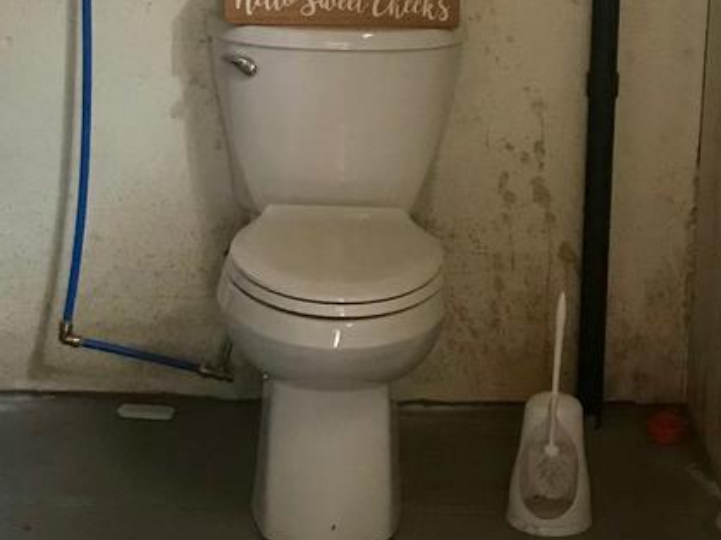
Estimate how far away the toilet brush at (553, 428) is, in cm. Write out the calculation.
Edges: (564, 288), (563, 539)
Physical size across the line of sight ≈ 41.4 cm
Apparent size = sqrt((564 - 563)^2 + (539 - 288)^2) = 251 px
Focal length ≈ 2140 px
Distance from the camera = focal length * physical size / apparent size = 2140 * 41.4 / 251 = 353.0 cm
